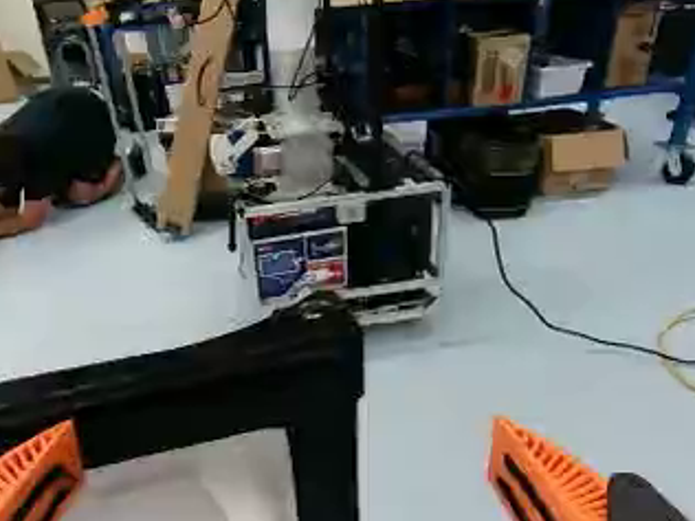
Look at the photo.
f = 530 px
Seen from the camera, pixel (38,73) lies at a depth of 571 centimeters.
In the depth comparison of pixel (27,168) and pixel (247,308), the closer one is pixel (247,308).
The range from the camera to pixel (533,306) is 172 centimeters.
